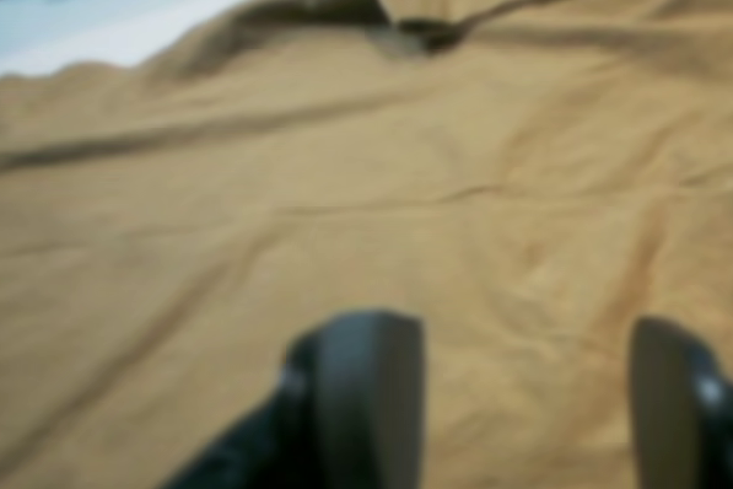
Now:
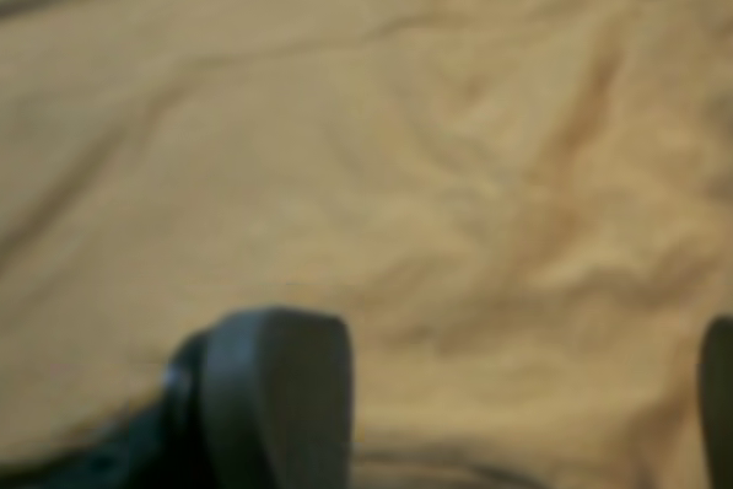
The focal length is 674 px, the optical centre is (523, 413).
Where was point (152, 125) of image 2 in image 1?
[248, 266]
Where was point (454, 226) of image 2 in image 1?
[518, 384]
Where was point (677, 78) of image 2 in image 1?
[712, 263]
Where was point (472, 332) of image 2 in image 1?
[533, 484]
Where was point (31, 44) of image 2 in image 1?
[137, 179]
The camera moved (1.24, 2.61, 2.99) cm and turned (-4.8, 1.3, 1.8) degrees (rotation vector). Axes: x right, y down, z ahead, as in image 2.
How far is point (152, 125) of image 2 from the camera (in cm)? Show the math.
In image 1: (248, 266)
Lens distortion: small
Without the rotation = (248, 266) rotated by (4.8, -1.3, -1.8) degrees = (218, 213)
Shift in y = 213 − 125 = 88 px
Pixels from centre = 213 − 413 = -200 px
Depth = (focal length × move down − pixels from centre × move ahead) ÷ shift = (674 × 2.61 − (-200) × 2.99) ÷ 88 = (1759.14 − (-598)) ÷ 88 = 2357.14 ÷ 88 = 26.8 cm
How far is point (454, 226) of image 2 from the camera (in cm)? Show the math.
In image 1: (518, 384)
Lens distortion: small
Without the rotation = (518, 384) rotated by (4.8, -1.3, -1.8) degrees = (501, 327)
Shift in y = 327 − 226 = 101 px
Pixels from centre = 327 − 413 = -86 px
Depth = (focal length × move down − pixels from centre × move ahead) ÷ shift = (674 × 2.61 − (-86) × 2.99) ÷ 101 = (1759.14 − (-257.14)) ÷ 101 = 2016.28 ÷ 101 = 20.0 cm
